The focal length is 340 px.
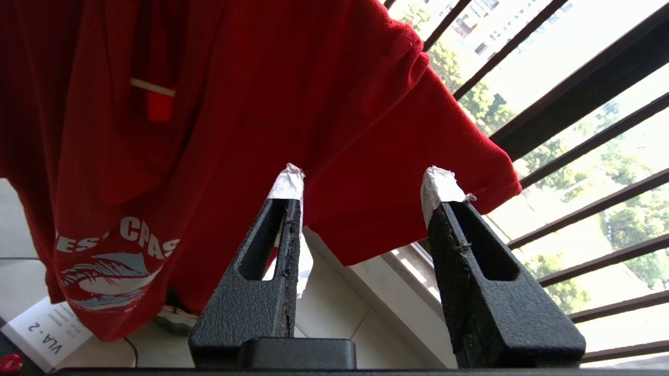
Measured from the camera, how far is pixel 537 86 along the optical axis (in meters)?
0.739

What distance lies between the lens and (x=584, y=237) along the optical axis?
0.819 metres

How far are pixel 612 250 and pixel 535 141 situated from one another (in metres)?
0.330

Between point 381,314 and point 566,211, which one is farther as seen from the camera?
point 381,314

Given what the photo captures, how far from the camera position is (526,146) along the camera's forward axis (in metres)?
0.779

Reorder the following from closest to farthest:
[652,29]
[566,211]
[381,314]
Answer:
[652,29] → [566,211] → [381,314]

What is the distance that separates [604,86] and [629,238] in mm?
363

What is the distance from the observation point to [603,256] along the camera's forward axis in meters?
0.808

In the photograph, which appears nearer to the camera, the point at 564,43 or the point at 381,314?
the point at 564,43

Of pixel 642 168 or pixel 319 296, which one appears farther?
pixel 319 296

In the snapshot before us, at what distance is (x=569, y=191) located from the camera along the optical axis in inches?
31.17

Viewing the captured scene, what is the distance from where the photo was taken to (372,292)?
3.693ft

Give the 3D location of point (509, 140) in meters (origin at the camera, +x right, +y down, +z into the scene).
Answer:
(0.401, -0.113, 0.789)

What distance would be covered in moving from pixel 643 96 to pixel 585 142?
0.120m

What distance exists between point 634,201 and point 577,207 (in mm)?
102

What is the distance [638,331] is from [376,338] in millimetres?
689

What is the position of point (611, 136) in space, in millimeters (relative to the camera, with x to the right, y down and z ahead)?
(563, -108, 692)

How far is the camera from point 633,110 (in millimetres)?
660

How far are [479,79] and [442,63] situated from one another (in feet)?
0.309

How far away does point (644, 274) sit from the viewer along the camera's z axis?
30.96 inches

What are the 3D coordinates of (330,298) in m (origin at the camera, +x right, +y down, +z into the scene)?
(-0.025, 0.358, 1.101)

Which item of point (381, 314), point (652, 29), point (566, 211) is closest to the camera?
point (652, 29)

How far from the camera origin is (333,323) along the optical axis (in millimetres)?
1059
